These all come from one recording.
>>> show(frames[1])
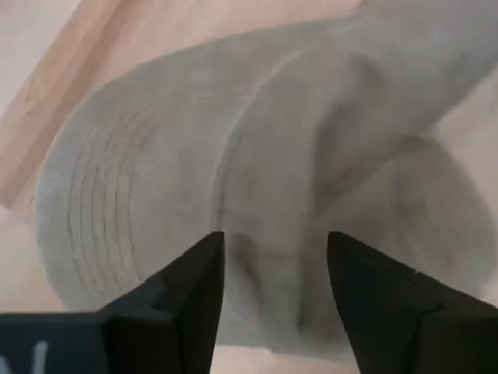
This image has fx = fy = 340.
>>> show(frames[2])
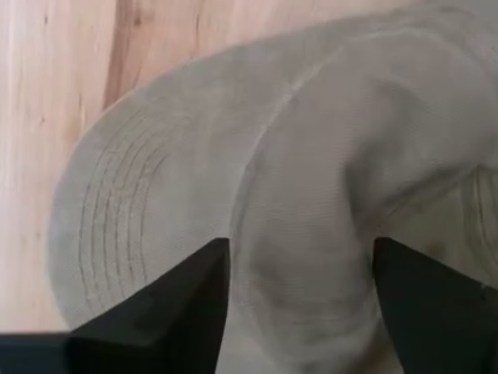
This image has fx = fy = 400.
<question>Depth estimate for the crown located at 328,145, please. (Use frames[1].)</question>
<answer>5.3 inches</answer>
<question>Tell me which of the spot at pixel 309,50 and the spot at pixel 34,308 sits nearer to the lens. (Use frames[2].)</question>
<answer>The spot at pixel 309,50</answer>
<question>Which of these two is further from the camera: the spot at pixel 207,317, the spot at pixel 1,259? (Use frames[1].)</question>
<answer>The spot at pixel 1,259</answer>
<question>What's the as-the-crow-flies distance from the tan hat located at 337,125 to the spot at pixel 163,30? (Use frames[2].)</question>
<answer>3.3 inches</answer>
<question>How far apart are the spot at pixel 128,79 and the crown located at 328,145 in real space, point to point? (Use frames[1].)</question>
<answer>3.5 inches</answer>
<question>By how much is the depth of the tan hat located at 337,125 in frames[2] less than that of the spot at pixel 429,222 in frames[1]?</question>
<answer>1.7 inches</answer>
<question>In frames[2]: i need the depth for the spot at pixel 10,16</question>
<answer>6.3 inches</answer>
